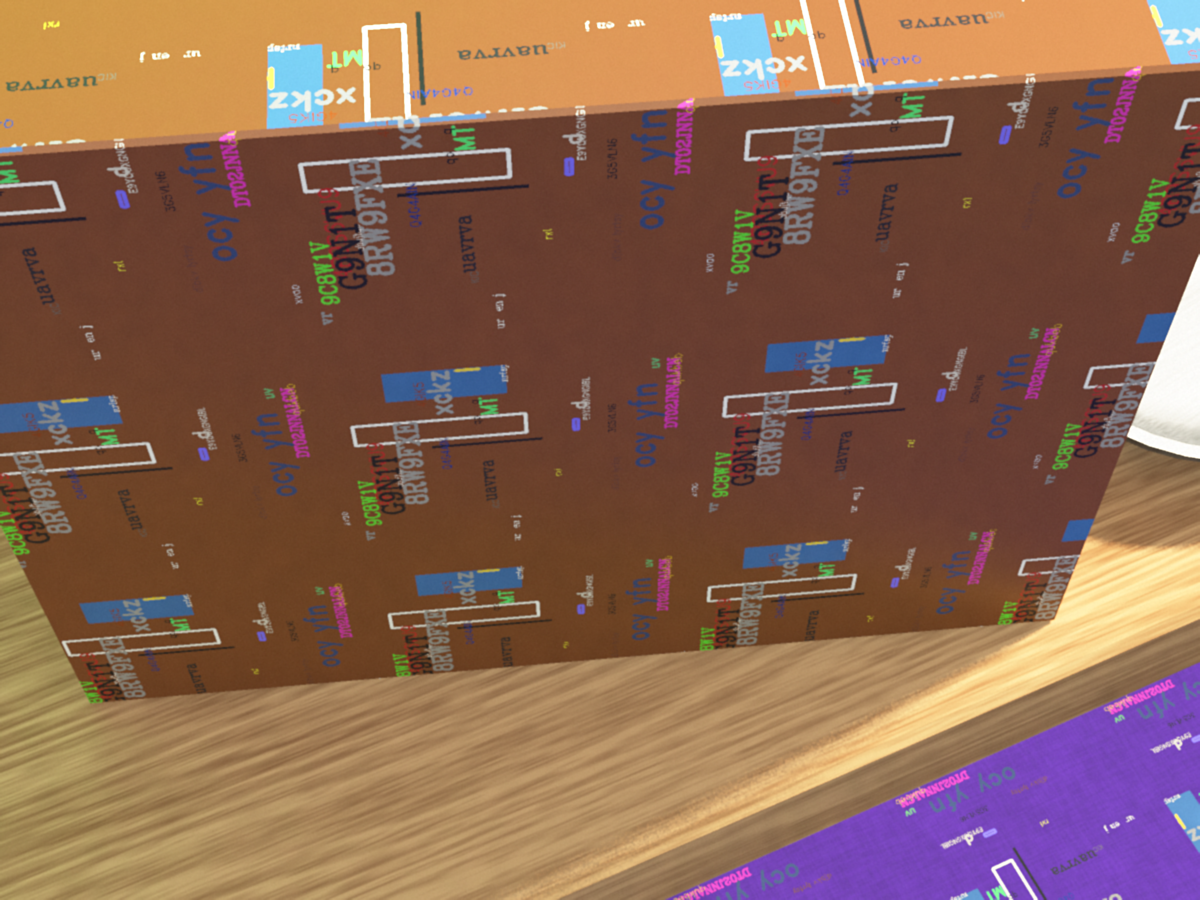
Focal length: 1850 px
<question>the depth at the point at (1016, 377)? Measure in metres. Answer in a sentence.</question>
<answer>The z-distance from the camera to the point at (1016, 377) is 0.317 metres.</answer>
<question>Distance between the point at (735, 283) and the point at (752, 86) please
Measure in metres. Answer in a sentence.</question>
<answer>The straight-line distance between the point at (735, 283) and the point at (752, 86) is 0.040 metres.</answer>
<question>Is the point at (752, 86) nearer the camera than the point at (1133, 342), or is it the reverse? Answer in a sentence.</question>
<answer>Between the point at (752, 86) and the point at (1133, 342), the one more in the foreground is the point at (752, 86).</answer>
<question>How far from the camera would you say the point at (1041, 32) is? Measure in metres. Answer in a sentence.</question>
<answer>The estimated depth of the point at (1041, 32) from the camera is 0.264 metres.</answer>
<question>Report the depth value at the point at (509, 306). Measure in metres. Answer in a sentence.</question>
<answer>Seen from the camera, the point at (509, 306) lies at a depth of 0.289 metres.</answer>
